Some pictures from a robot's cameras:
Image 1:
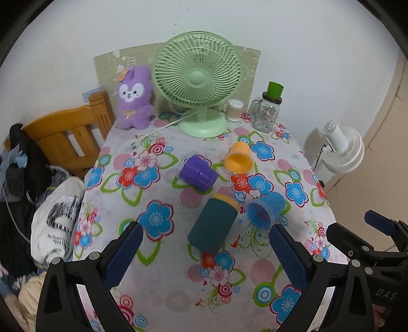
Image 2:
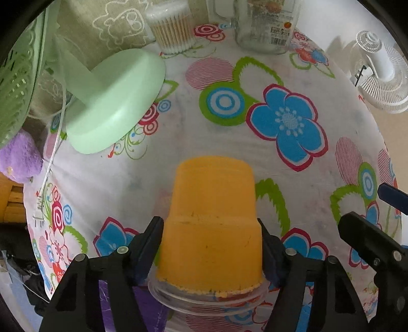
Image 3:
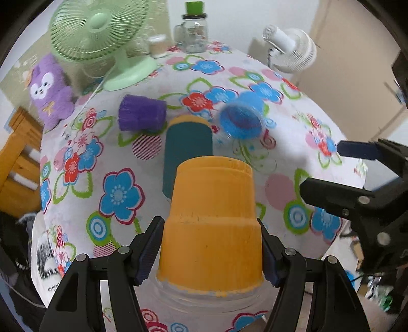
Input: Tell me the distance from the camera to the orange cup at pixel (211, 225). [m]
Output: approx. 0.070 m
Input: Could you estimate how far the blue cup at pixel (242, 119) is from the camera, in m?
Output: approx. 0.247 m
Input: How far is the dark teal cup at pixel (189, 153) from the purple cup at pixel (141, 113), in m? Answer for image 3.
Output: approx. 0.111 m
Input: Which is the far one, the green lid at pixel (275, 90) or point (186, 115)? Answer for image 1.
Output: point (186, 115)
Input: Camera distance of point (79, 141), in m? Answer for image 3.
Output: approx. 0.262 m
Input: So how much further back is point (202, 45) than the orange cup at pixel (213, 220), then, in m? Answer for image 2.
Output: approx. 0.086 m
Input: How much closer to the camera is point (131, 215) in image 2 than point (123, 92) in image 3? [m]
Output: 0.176 m
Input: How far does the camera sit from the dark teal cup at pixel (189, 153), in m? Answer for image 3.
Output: approx. 0.187 m
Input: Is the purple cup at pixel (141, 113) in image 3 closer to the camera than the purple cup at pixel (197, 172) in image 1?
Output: yes
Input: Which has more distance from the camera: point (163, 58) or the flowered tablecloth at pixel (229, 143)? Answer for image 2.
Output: point (163, 58)
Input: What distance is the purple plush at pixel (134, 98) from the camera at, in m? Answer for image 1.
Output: approx. 0.420 m
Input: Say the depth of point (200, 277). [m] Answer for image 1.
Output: approx. 0.257 m
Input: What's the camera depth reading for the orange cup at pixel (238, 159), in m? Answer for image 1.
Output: approx. 0.397 m
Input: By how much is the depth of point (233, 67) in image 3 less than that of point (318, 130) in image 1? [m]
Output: 0.376 m
